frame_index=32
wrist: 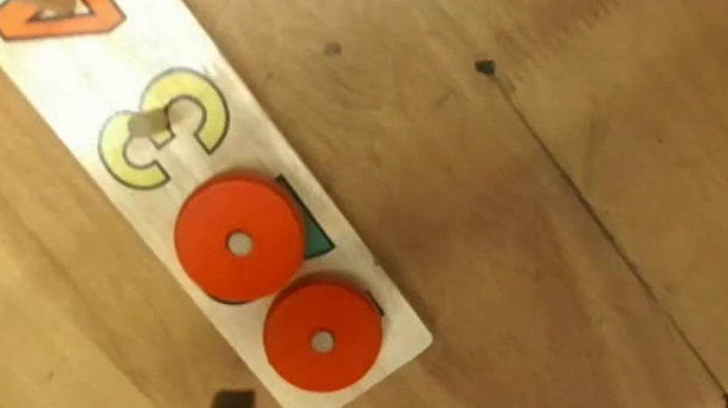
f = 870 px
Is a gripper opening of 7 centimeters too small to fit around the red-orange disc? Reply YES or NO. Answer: NO
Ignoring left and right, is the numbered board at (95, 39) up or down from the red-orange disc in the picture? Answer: up
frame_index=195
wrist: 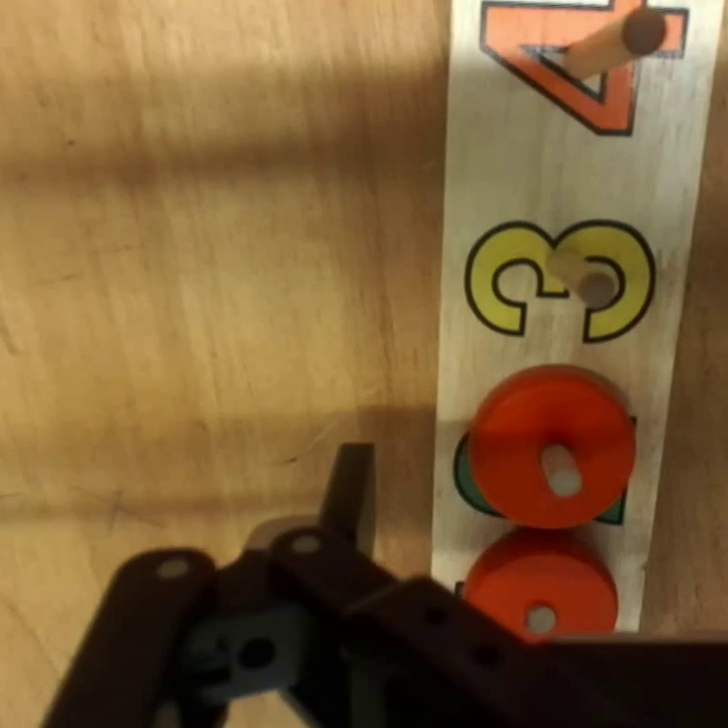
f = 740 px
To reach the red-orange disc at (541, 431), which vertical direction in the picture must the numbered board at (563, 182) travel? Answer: down
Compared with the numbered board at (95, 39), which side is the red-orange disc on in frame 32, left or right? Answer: right
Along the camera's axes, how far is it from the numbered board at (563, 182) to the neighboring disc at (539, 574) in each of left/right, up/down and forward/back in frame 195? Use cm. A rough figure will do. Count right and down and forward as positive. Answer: [+0, +9, +1]
